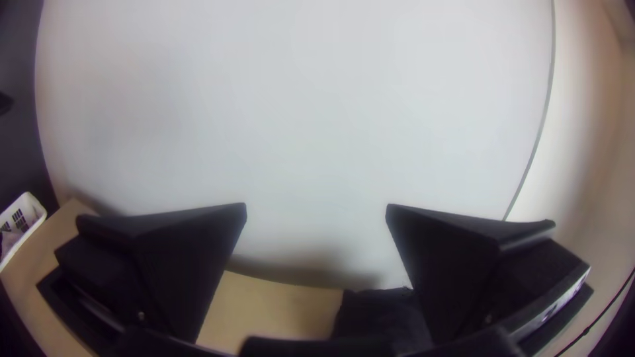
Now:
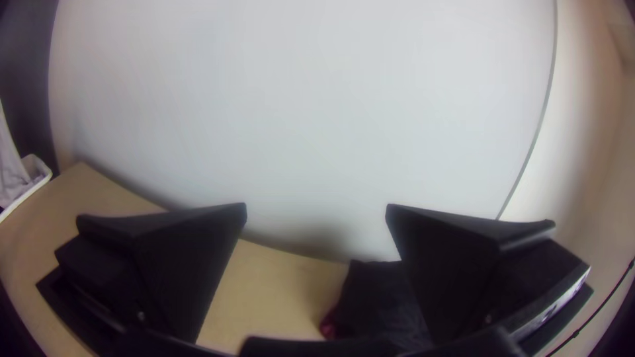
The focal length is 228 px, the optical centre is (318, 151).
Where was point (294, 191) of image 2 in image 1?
[280, 218]
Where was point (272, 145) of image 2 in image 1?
[251, 174]
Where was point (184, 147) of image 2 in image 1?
[166, 179]
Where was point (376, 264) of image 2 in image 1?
[370, 293]
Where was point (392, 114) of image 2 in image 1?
[379, 131]
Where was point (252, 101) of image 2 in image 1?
[224, 129]
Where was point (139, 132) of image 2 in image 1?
[122, 165]
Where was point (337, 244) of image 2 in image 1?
[333, 266]
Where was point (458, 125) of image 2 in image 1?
[454, 134]
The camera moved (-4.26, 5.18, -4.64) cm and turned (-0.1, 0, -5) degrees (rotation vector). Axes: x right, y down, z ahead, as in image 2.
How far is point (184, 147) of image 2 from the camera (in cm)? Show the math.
In image 1: (166, 179)
Lens distortion: too large to triangulate
Estimated depth ≈ 56.4 cm
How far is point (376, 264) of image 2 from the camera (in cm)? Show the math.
In image 1: (370, 293)
Lens distortion: too large to triangulate
Estimated depth ≈ 40.2 cm
